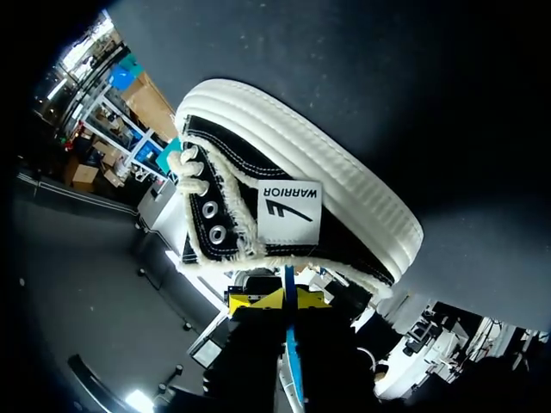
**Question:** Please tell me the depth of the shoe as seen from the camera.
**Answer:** 102 mm

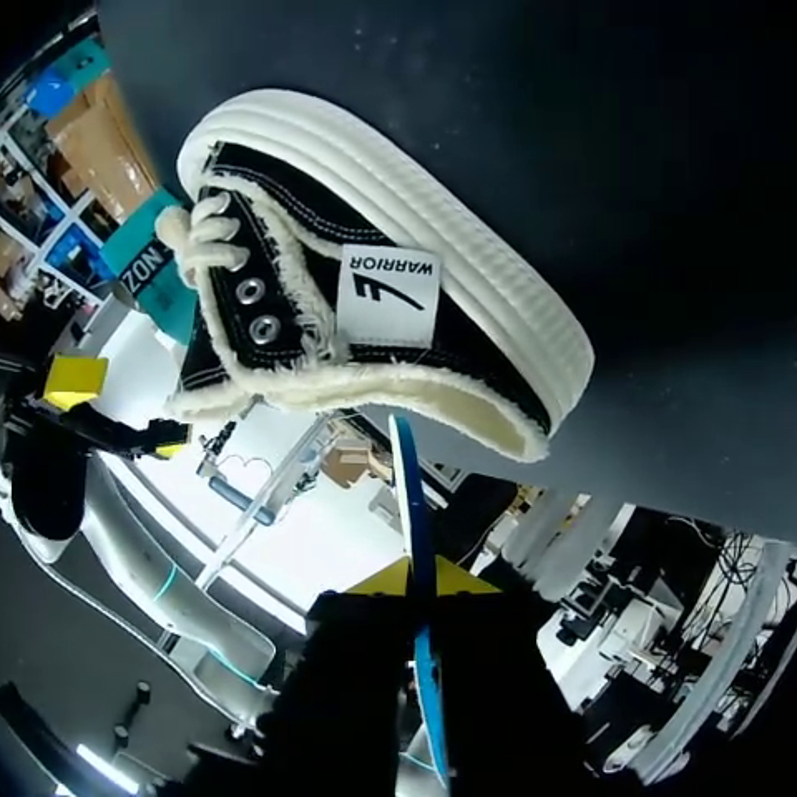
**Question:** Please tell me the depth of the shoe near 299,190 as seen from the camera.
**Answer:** 108 mm

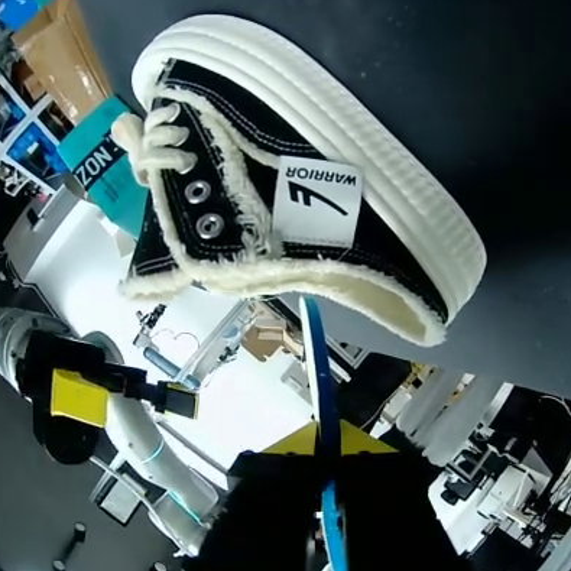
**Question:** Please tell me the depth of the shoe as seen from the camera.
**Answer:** 114 mm

